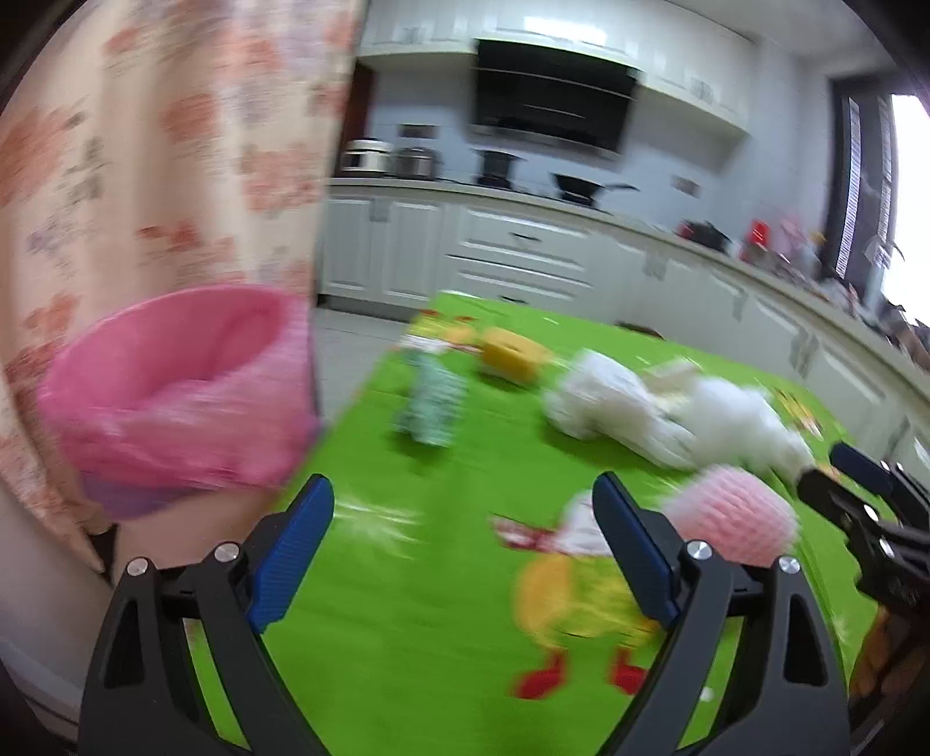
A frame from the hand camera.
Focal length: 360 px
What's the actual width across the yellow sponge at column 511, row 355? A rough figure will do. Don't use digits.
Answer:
two inches
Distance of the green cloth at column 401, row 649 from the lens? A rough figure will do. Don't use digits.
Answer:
five inches
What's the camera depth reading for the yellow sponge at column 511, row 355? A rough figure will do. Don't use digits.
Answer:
thirteen inches
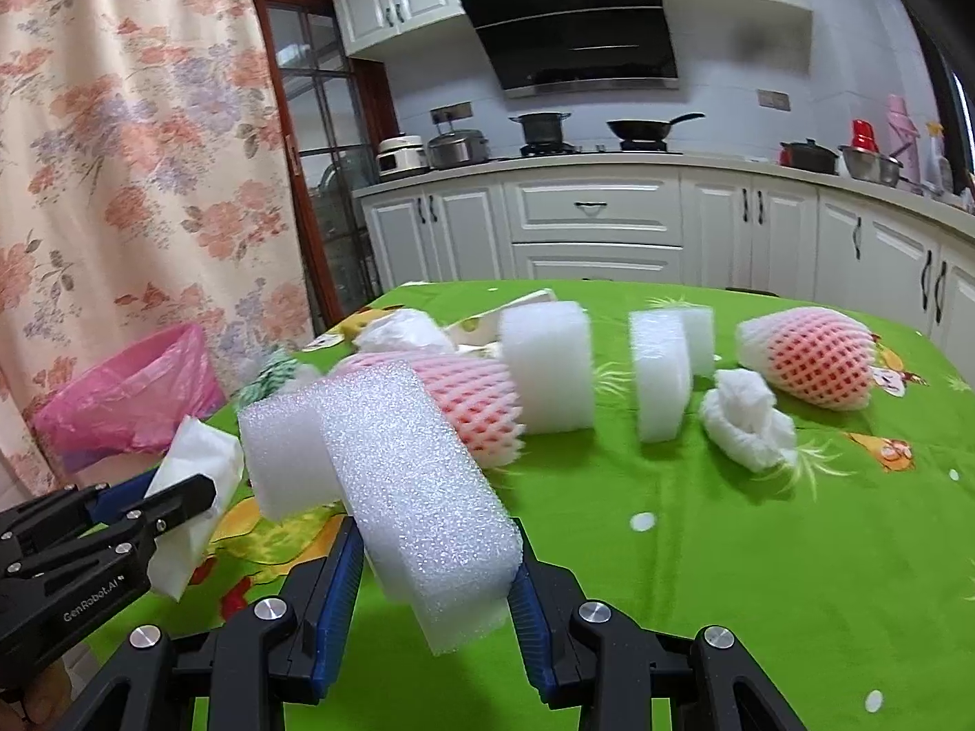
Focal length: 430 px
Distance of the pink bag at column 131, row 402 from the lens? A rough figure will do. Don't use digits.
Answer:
thirteen inches
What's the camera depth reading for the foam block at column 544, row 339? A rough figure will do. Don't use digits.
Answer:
nine inches
